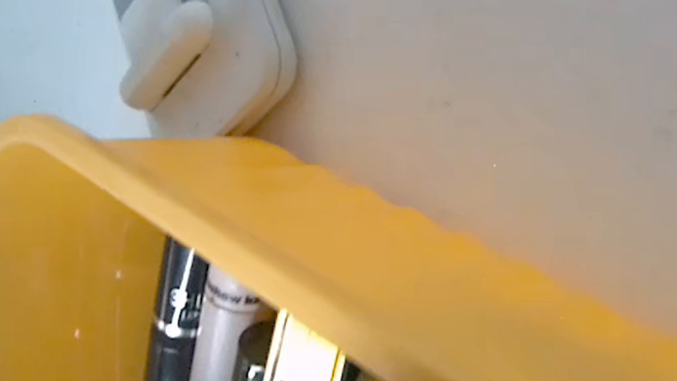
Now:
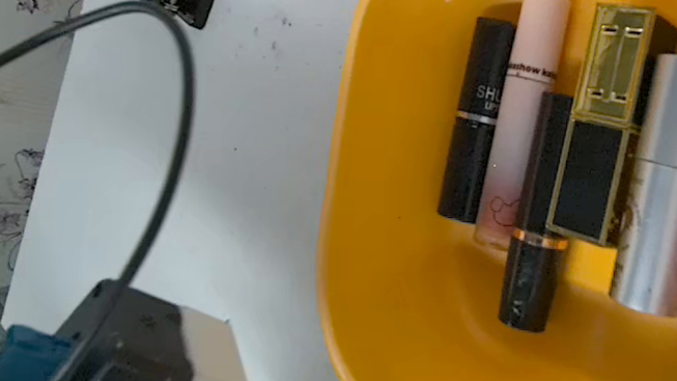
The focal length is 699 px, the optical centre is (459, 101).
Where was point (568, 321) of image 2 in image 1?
out of view
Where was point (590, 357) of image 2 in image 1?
out of view
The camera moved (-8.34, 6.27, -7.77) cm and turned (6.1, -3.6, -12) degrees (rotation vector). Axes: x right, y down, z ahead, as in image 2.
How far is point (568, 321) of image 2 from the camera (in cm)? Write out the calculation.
In image 1: out of view, so can't triangulate
Estimated depth ≈ 25.2 cm
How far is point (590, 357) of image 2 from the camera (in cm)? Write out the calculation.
In image 1: out of view, so can't triangulate
Estimated depth ≈ 24.4 cm
